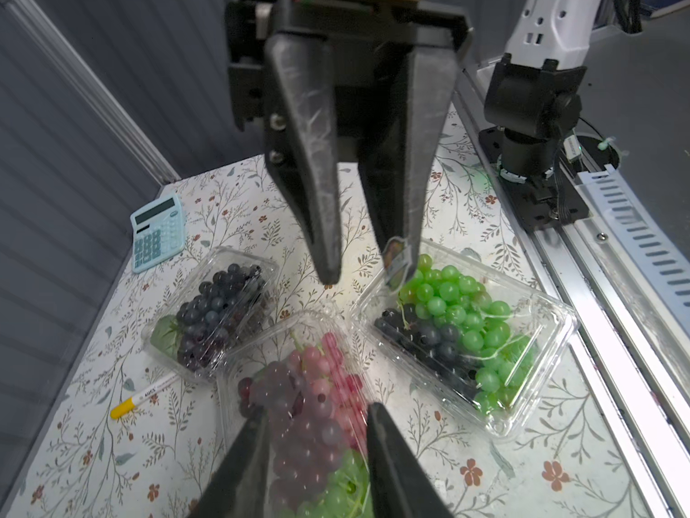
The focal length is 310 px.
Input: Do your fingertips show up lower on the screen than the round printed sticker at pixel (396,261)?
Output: Yes.
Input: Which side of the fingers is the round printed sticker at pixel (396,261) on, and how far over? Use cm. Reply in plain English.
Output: The arm's lateral step to align the jaws with the round printed sticker at pixel (396,261) is 3.0 cm to the right.
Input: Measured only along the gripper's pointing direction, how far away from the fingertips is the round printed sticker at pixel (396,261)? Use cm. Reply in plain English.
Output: Along the gripper's pointing direction, the round printed sticker at pixel (396,261) lies ahead of the fingertips by 3.5 cm.
